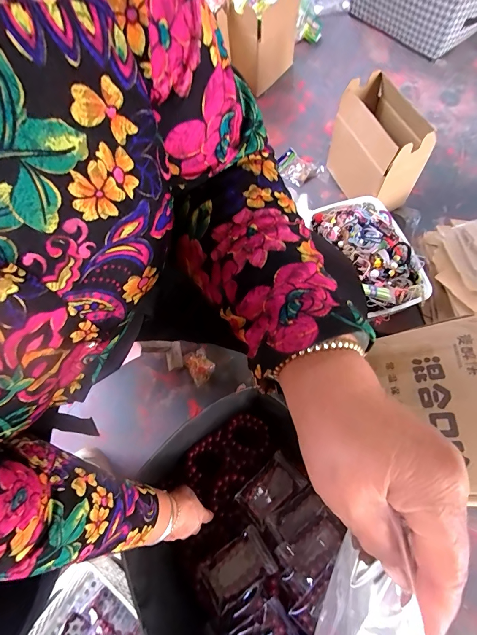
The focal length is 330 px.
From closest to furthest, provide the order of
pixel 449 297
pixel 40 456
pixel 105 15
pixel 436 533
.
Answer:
pixel 436 533 → pixel 105 15 → pixel 40 456 → pixel 449 297

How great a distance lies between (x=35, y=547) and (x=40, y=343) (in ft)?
0.60

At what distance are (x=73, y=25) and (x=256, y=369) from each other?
0.18 m

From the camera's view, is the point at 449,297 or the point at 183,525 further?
the point at 449,297

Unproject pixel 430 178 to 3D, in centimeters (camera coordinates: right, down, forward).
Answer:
(56.2, -40.3, 94.1)

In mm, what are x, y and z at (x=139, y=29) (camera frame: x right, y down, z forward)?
(-49, -143, 169)

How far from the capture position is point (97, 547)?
32.6 centimetres

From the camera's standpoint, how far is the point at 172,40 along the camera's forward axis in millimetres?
186

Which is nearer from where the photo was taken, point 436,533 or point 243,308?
point 436,533

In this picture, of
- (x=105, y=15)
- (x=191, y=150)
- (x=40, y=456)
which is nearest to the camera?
(x=105, y=15)

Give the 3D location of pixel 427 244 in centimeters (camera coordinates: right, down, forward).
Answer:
(48.0, -18.3, 81.1)

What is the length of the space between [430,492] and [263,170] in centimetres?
23.8

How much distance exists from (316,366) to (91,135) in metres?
0.17

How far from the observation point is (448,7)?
107.8cm

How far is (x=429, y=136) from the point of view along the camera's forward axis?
67.1 centimetres

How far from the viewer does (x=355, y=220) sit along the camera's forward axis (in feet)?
2.38

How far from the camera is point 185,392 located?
724 millimetres

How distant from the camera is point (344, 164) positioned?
87.0cm

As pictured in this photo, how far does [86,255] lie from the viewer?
0.21 meters

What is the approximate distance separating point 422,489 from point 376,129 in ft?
2.62

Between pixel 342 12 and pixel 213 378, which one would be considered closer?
pixel 213 378

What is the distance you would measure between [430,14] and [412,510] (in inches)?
64.24

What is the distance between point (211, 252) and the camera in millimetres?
240
